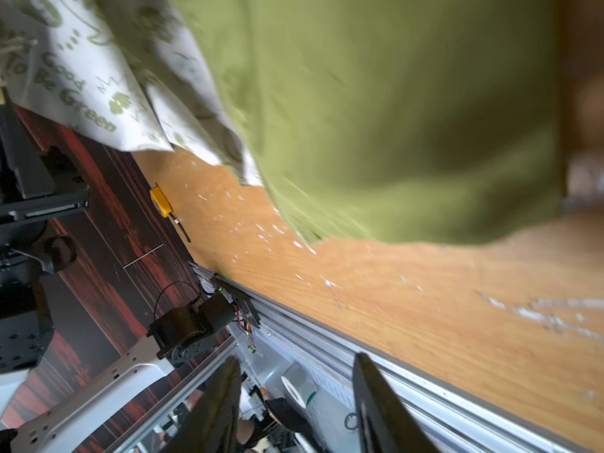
Point (344, 154) or point (23, 284), which one's closer? Point (344, 154)
I'd like to know which is nearer the camera: point (590, 232) or point (32, 433). Point (590, 232)
Point (447, 204) is less than 9 inches from camera, true? Yes
